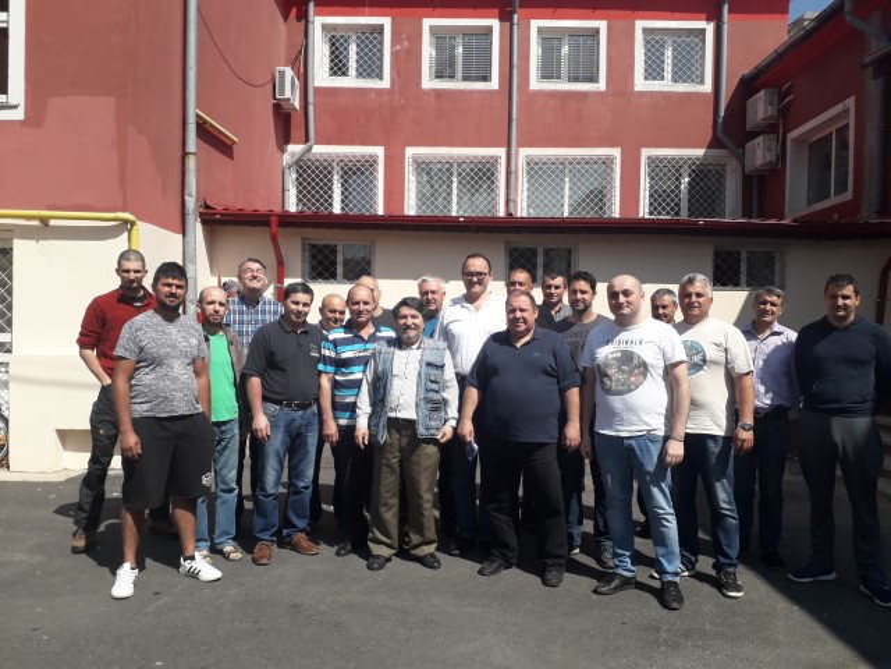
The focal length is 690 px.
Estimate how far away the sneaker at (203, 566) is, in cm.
402.6
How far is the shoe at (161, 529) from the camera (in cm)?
479.5
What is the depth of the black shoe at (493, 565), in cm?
418.6
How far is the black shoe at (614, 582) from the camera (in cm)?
389.0
